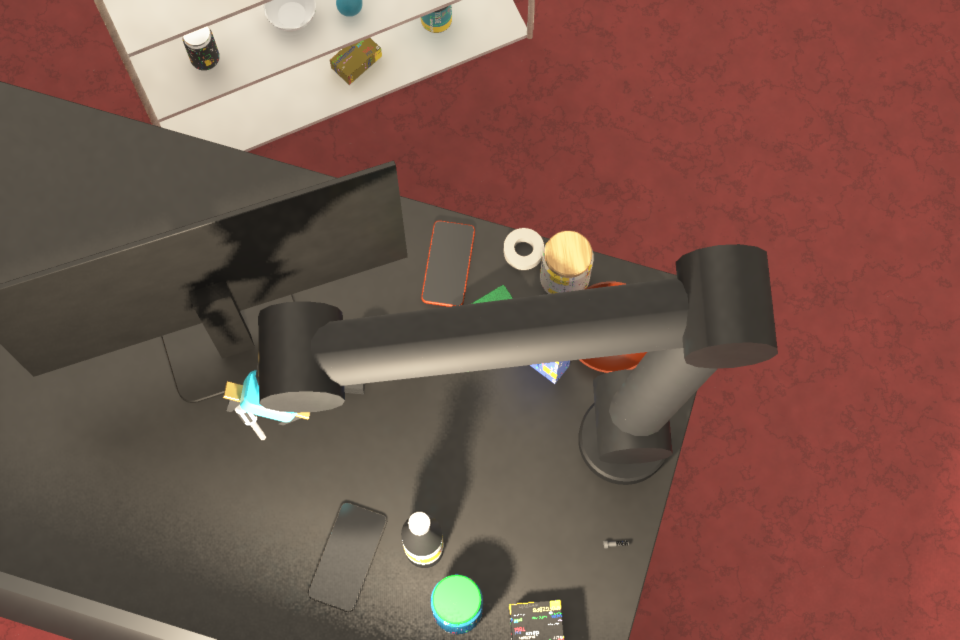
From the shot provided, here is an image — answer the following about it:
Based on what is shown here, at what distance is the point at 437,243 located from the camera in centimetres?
264.1

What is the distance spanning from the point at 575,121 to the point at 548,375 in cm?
129.3

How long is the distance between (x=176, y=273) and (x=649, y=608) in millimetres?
1541

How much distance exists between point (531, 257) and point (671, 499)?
102.9 centimetres

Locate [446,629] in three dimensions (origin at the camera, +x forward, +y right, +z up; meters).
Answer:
(2.427, -0.050, -0.466)

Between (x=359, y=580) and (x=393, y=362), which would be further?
(x=359, y=580)

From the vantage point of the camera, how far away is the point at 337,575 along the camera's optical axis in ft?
8.139

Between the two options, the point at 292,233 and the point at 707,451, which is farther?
the point at 707,451

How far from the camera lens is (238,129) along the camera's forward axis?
145.94 inches

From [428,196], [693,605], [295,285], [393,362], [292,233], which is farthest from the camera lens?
[428,196]

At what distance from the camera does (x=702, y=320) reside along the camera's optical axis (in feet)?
6.071

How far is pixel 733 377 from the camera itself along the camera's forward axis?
11.637ft

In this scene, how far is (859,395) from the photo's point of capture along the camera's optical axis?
3535 millimetres

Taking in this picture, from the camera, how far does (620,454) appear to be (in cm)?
236.9

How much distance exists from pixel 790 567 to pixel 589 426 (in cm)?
108.5

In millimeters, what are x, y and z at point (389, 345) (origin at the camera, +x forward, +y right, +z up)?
(1998, -112, -32)

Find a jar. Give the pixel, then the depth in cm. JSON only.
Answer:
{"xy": [566, 263], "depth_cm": 251.0}

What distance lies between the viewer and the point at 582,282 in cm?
255.3
